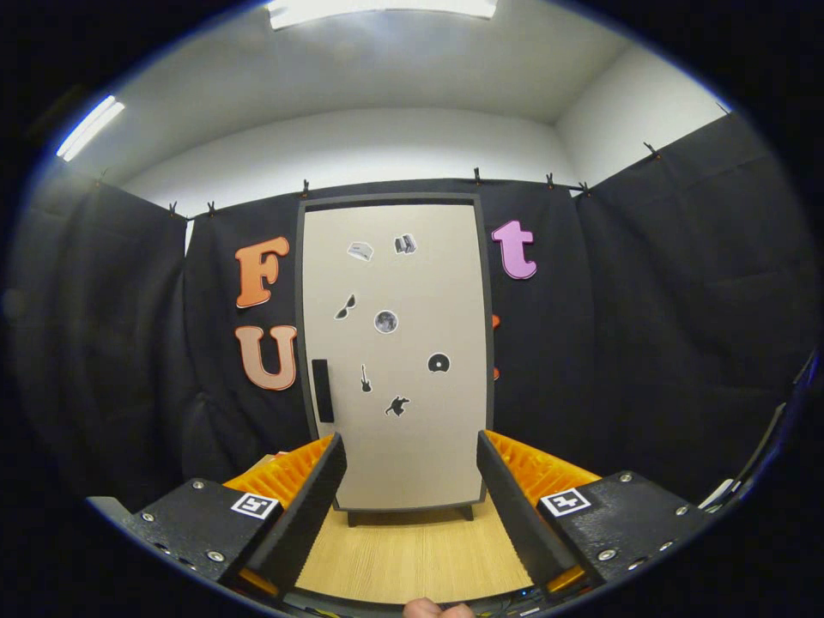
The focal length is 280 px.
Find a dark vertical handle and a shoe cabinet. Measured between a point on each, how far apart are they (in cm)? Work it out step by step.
Dark vertical handle: pixel (322, 390), depth ≈ 47.3 cm
Shoe cabinet: pixel (395, 352), depth ≈ 50.0 cm
Difference in the image plane ≈ 15.3 cm
Depth difference = 50.0 − 47.3 = 2.7 cm
Total distance = √(difference in the image plane² + depth difference²) = √(15.3² + 2.7²) = 15.5 cm
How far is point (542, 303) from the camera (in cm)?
105.4
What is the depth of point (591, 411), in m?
1.02
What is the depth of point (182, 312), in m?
0.94
